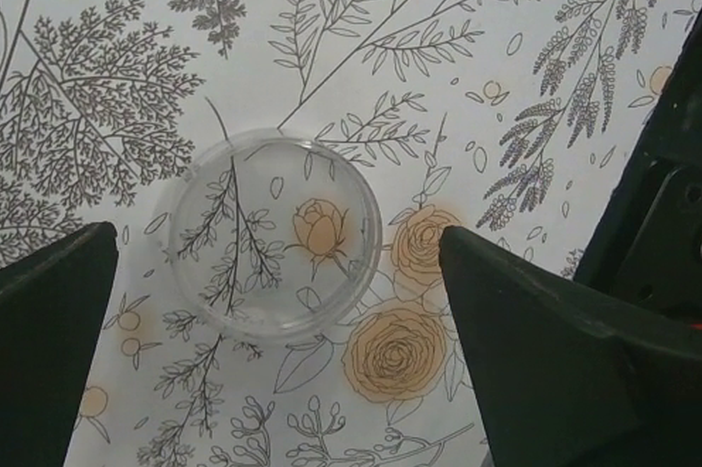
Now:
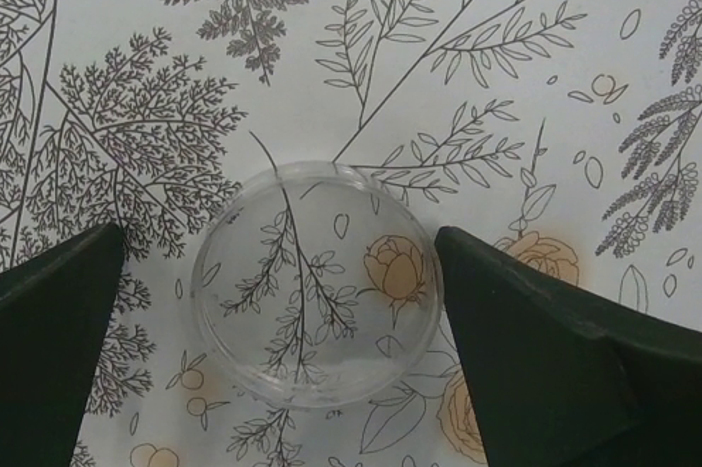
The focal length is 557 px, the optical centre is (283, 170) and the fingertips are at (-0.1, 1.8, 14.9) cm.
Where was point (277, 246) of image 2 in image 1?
[219, 202]
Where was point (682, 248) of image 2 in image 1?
[539, 226]
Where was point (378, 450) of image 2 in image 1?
[289, 390]
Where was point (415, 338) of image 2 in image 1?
[331, 292]
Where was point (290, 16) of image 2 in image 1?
[251, 1]
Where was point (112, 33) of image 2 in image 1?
out of view
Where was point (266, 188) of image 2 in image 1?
[222, 150]
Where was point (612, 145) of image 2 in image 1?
[494, 138]
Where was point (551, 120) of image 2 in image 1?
[451, 114]
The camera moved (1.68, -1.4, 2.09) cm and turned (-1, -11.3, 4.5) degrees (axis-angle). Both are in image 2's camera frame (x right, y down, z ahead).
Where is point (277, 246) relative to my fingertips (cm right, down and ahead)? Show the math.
Same point in image 1: (219, 202)
Lens distortion: small
Without the rotation = (219, 202) rotated by (1, 11.3, -4.5) degrees = (331, 193)
Parallax in x = 331 − 277 = 54 px
Pixels from centre = 331 − 283 = 48 px
Depth = (focal length × move right − pixels from centre × move ahead) ÷ parallax = (557 × 1.68 − 48 × 2.09) ÷ 54 = (935.76 − 100.32) ÷ 54 = 835.44 ÷ 54 = 15.5 cm
Right of the camera = (x − centre x) × depth ÷ focal length = (277 − 283) × 15.5 ÷ 557 = -0.2 cm
Down from the camera = (y − centre y) × depth ÷ focal length = (246 − 170) × 15.5 ÷ 557 = 2.1 cm
Offset = (right, down, depth) − fingertips = (-0.2, 2.1, 15.5) − (-0.1, 1.8, 14.9) = (-0.1, 0.3, 0.6) cm
If I closed now, would that point be between the fingertips? yes
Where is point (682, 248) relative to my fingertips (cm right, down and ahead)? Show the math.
Same point in image 1: (539, 226)
Lens distortion: small
Without the rotation = (539, 226) rotated by (1, 11.3, -4.5) degrees = (691, 195)
Parallax in y = 195 − 248 = -53 px
Pixels from centre = 195 − 170 = 25 px
Depth = (focal length × move down − pixels from centre × move ahead) ÷ parallax = (557 × (-1.4) − 25 × 2.09) ÷ (-53) = (-779.8 − 52.25) ÷ (-53) = -832.05 ÷ (-53) = 15.7 cm
Right of the camera ≈ 11.4 cm
Down from the camera ≈ 2.2 cm
Offset = (right, down, depth) − fingertips = (11.4, 2.2, 15.7) − (-0.1, 1.8, 14.9) = (11.5, 0.4, 0.8) cm
If I closed now, would that point be between the fingertips? no
